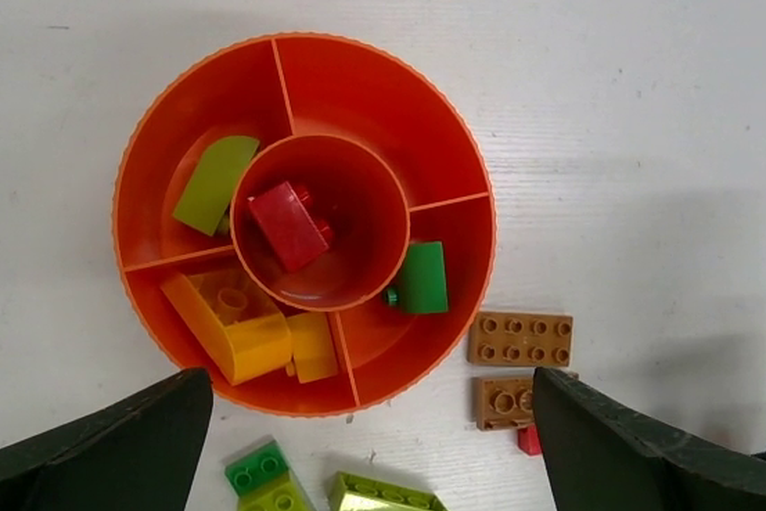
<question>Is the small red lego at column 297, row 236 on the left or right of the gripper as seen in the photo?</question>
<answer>left</answer>
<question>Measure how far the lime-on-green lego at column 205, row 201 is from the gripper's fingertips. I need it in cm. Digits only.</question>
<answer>13.1</answer>
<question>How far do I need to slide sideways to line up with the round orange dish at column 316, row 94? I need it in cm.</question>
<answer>left by 2.7</answer>
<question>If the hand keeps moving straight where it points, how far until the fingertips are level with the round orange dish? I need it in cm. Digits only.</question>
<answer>15.9</answer>
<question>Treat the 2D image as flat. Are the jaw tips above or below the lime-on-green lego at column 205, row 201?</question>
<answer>below</answer>
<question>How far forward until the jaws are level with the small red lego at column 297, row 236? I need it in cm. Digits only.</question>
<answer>7.8</answer>
